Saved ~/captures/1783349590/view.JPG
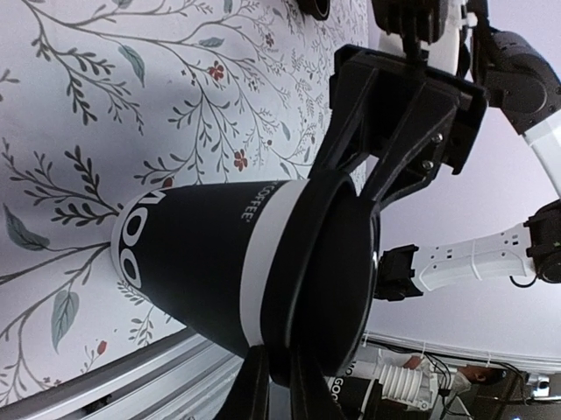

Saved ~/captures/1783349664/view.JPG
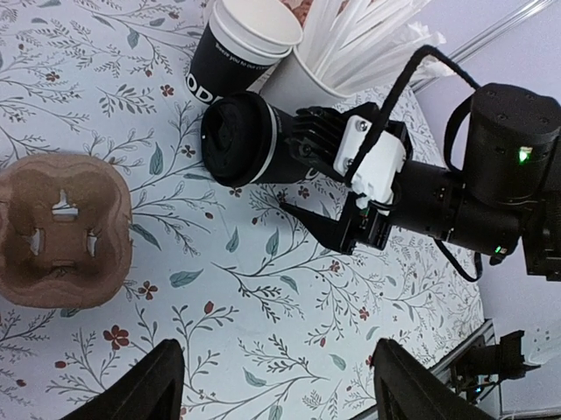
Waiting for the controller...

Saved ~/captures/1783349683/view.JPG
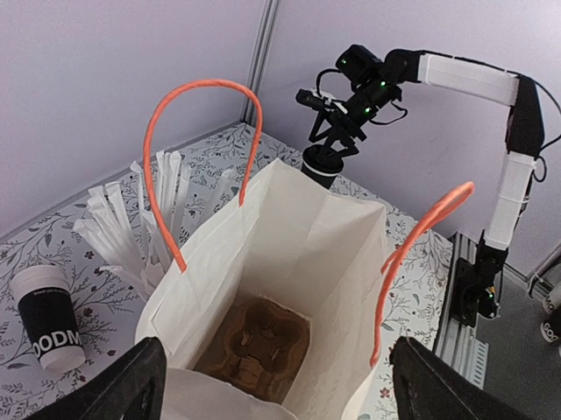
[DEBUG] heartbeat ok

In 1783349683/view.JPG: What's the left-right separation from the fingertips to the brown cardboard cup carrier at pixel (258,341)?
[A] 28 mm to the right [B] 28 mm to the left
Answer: [B] 28 mm to the left
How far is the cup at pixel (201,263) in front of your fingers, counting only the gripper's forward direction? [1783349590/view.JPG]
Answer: 18 mm
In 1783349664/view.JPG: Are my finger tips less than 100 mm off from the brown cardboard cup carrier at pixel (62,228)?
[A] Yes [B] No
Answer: [B] No
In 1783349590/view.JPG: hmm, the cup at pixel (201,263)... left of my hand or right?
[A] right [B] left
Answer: [B] left
